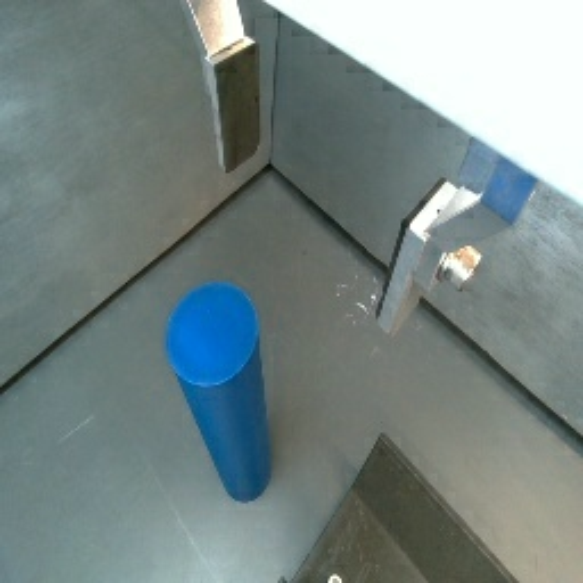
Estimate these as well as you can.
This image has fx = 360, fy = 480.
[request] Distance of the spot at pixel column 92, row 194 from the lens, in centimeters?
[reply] 33 centimeters.
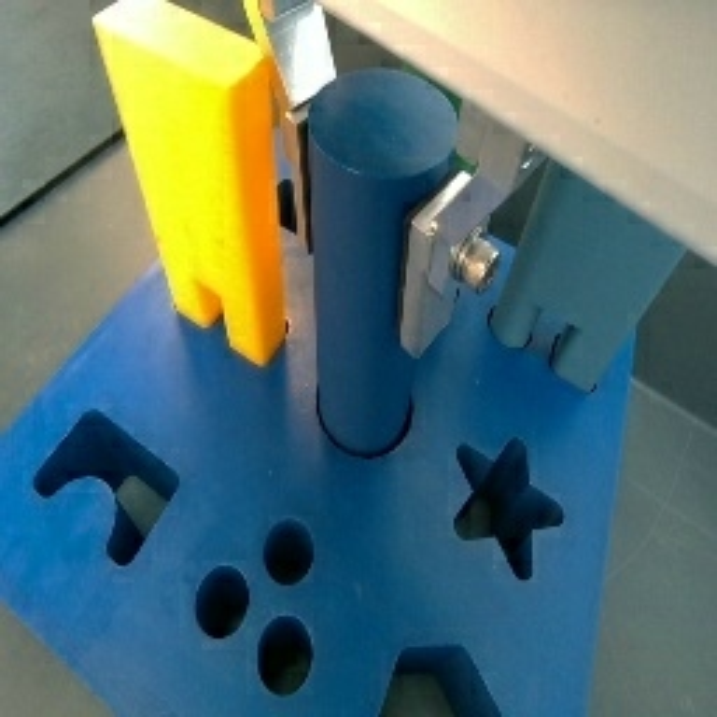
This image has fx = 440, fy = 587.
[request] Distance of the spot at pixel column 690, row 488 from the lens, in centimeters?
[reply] 24 centimeters.
